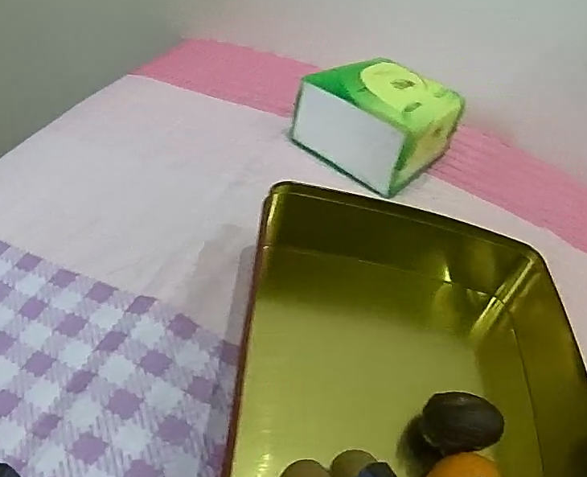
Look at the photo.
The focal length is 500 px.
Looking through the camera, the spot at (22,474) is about 6 inches away.
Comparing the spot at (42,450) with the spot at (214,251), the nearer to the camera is the spot at (42,450).
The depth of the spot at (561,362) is 9 inches.
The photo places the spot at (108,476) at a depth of 7 inches.
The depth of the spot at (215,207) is 12 inches.
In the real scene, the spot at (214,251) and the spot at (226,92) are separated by 9 inches, point to point.
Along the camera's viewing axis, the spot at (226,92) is 18 inches out.
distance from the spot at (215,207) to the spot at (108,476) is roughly 7 inches
